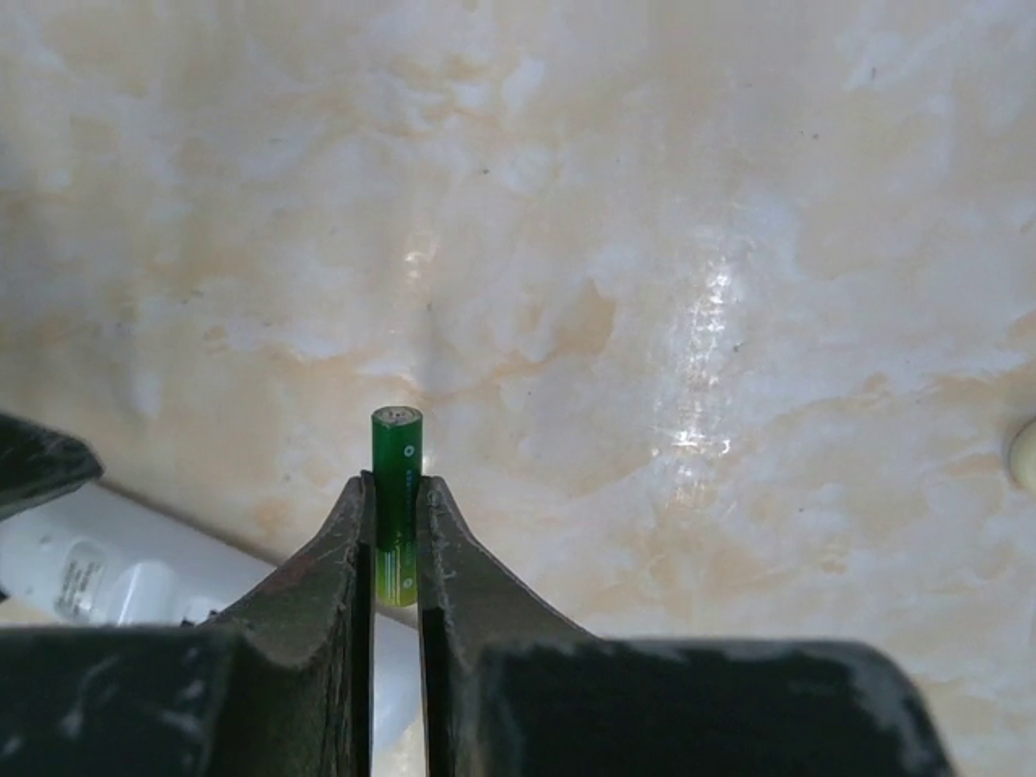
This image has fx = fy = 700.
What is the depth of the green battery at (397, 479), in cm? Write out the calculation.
Actual span ≈ 3.9 cm
Endpoints: (397, 407), (397, 606)
Span in pixels = 606 − 407 = 199 px
Depth = focal length × actual span ÷ span in pixels = 700 × 3.9 ÷ 199 = 13.7 cm
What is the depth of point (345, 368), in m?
0.205
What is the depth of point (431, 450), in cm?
20.8
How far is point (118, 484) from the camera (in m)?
0.224
